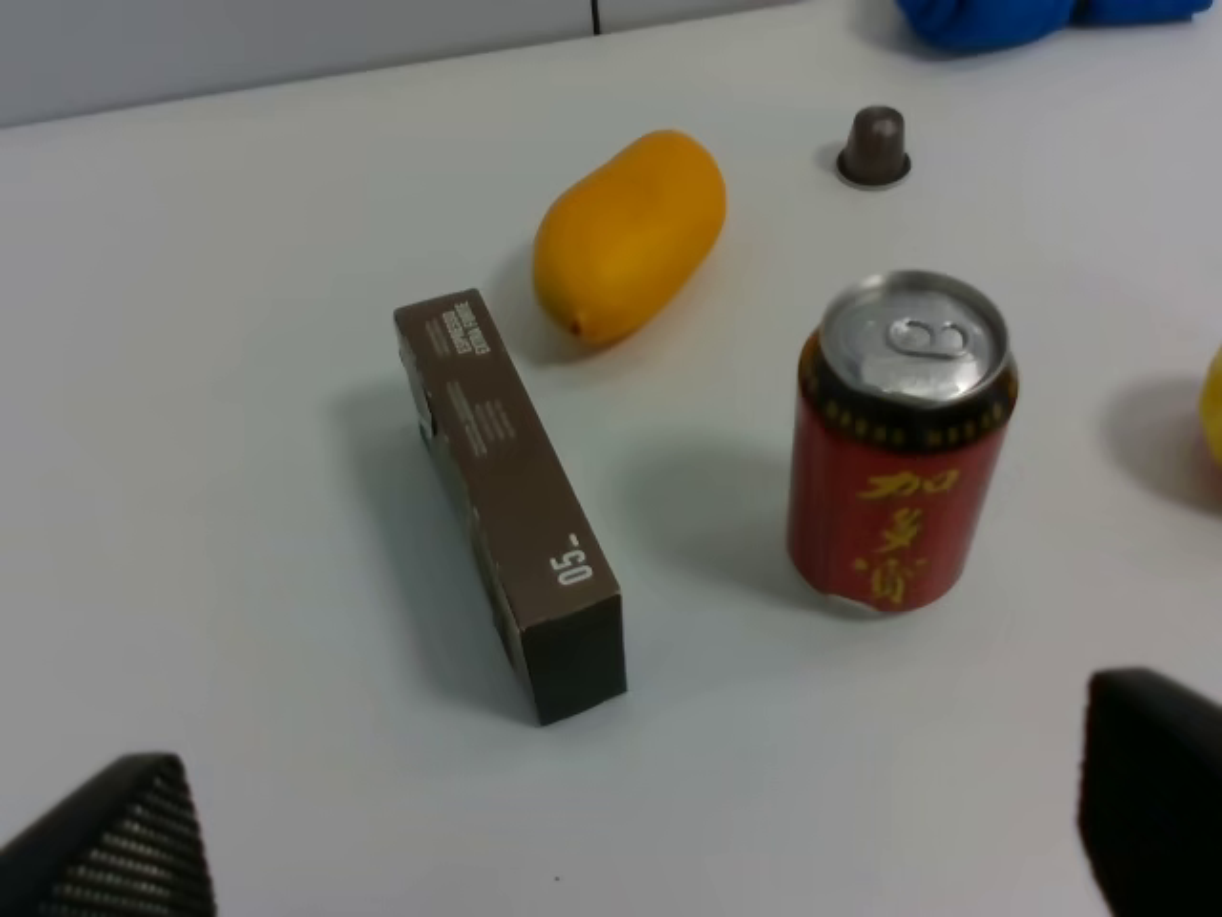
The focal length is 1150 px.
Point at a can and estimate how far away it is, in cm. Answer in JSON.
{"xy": [902, 446], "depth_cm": 33.9}
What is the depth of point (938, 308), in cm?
35.3
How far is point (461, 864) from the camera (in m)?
0.370
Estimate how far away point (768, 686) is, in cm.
40.3
